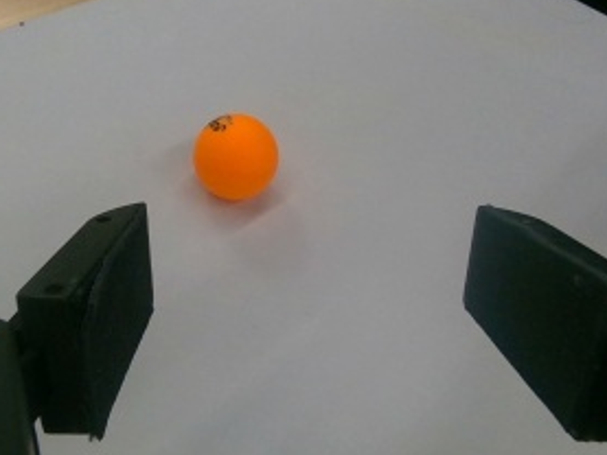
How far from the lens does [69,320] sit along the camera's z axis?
0.064m

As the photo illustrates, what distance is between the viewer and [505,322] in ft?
0.304

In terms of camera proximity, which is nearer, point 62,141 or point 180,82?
point 62,141

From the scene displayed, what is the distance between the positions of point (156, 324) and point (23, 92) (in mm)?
157

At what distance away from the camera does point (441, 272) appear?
23.6 cm

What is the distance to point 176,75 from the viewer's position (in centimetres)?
27.8

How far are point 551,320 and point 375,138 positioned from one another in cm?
20.9

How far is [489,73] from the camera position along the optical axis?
13.36 inches

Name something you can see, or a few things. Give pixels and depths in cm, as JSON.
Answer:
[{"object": "ball", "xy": [235, 156], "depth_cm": 20.9}]

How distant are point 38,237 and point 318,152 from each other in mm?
148

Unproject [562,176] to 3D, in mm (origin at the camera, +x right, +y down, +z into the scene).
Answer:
(151, -30, 293)

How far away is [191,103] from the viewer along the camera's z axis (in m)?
0.267

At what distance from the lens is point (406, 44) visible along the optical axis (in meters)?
0.341

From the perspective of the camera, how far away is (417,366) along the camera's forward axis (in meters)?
0.205

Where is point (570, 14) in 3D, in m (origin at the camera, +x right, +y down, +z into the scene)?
(0.216, -0.174, 0.406)

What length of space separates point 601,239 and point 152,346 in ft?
0.788

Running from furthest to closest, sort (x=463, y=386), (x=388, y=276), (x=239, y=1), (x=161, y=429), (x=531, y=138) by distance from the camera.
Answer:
(x=239, y=1) → (x=531, y=138) → (x=388, y=276) → (x=463, y=386) → (x=161, y=429)
